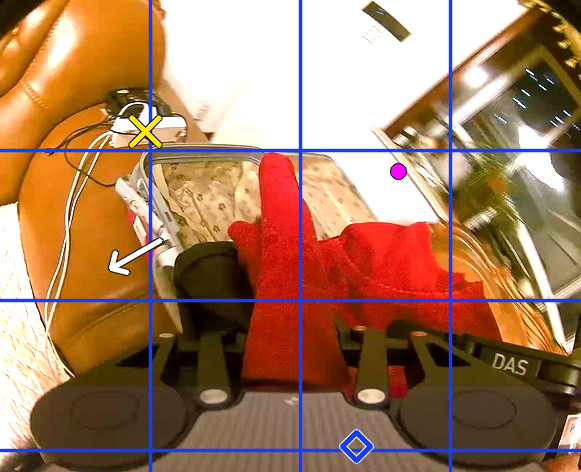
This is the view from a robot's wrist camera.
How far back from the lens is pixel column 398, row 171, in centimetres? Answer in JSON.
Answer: {"answer_cm": 117.0}
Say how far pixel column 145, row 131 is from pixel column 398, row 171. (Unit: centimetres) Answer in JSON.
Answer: {"answer_cm": 107.2}
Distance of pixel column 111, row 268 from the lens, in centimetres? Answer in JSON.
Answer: {"answer_cm": 41.5}
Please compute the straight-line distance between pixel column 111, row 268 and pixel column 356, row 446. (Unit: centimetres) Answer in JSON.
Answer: {"answer_cm": 50.9}
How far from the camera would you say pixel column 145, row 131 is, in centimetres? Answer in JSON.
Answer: {"answer_cm": 50.3}
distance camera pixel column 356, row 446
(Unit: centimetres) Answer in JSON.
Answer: {"answer_cm": 4.4}
